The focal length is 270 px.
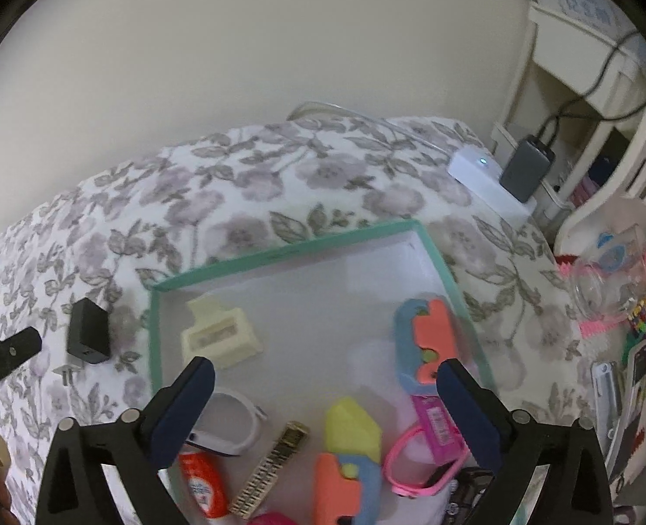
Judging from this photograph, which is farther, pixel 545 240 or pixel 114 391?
pixel 545 240

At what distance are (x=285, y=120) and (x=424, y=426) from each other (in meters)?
0.415

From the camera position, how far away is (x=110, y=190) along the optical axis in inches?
11.63

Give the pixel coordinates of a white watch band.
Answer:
[236, 427]

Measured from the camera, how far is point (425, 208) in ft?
0.828

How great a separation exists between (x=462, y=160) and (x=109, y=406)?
433 mm

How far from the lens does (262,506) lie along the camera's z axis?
0.396 feet

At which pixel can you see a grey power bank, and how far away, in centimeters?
(530, 169), 19.4 centimeters

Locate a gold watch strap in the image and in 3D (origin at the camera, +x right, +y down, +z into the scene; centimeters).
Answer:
(271, 465), at (-3.1, 12.0, 12.4)

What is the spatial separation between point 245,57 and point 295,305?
33.0 cm

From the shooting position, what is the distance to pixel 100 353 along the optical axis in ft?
0.537

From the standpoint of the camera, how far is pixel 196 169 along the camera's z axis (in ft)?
0.966

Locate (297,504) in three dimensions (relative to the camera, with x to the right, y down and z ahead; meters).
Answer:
(-0.017, 0.159, 0.123)

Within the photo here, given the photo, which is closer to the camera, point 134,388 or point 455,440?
point 455,440

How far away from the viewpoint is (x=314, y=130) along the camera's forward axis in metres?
0.325

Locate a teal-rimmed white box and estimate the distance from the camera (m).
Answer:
[284, 252], 0.200 m

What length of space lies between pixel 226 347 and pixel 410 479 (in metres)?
0.153

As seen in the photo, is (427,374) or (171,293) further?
(171,293)

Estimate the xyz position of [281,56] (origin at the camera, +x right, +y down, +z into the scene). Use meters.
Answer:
(-0.056, -0.281, 0.282)

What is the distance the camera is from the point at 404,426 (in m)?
0.151

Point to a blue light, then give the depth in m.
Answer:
[483,161], 0.254 m

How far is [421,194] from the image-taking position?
263 mm
